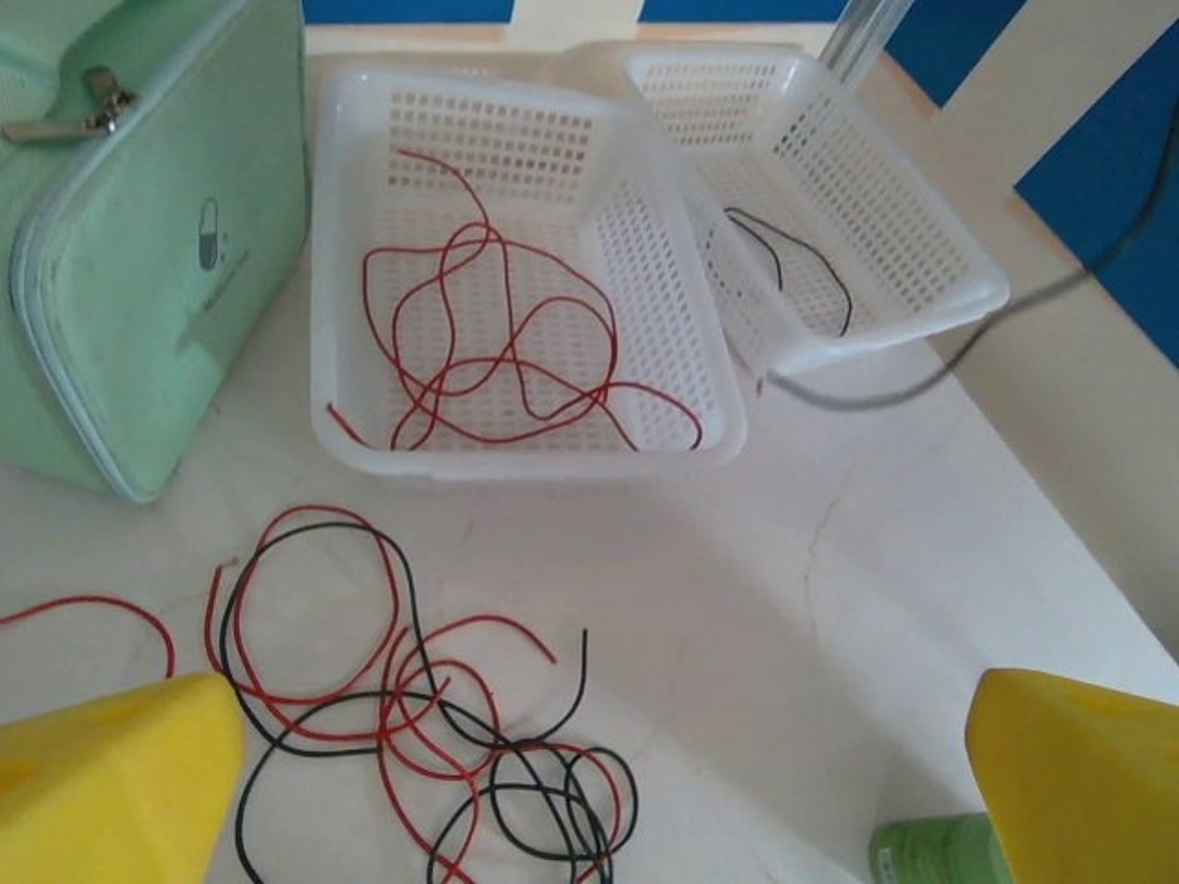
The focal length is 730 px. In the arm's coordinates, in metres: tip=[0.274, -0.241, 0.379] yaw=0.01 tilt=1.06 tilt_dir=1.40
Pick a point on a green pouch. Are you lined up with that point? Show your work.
Green pouch: at (153, 188)
Spot straight below the gripper: (401, 867)
Gap right in the picture ~ -0.157 m
Gap up in the picture ~ 0.252 m
Picture right, in the arm's axes = (cos(yaw), sin(yaw)) = (cos(0.01), sin(0.01)) = (1.000, 0.010)
Picture up, in the arm's axes = (-sin(yaw), cos(yaw)) = (-0.010, 1.000)
Move = gap right * picture right + gap up * picture up = -0.157 * (1.000, 0.010) + 0.252 * (-0.010, 1.000) = (-0.160, 0.250) m
New position = tip + move = (0.274, -0.241) + (-0.160, 0.250) = (0.114, 0.009) m
Length of the move = sqrt((-0.160)**2 + 0.250**2) = 0.297 m
Lined up (within 0.02 m)? 0.297 >= 0.02, so no
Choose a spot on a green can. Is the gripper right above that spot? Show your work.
Green can: at (944, 848)
Spot straight below the gripper: (401, 867)
Gap right in the picture ~ 0.288 m
Gap up in the picture ~ 0.008 m
Picture right, in the arm's axes = (cos(yaw), sin(yaw)) = (cos(0.01), sin(0.01)) = (1.000, 0.010)
Picture up, in the arm's axes = (-sin(yaw), cos(yaw)) = (-0.010, 1.000)
Move = gap right * picture right + gap up * picture up = 0.288 * (1.000, 0.010) + 0.008 * (-0.010, 1.000) = (0.288, 0.011) m
New position = tip + move = (0.274, -0.241) + (0.288, 0.011) = (0.562, -0.230) m
Length of the move = sqrt(0.288**2 + 0.011**2) = 0.288 m
Lined up (within 0.02 m)? 0.288 >= 0.02, so no
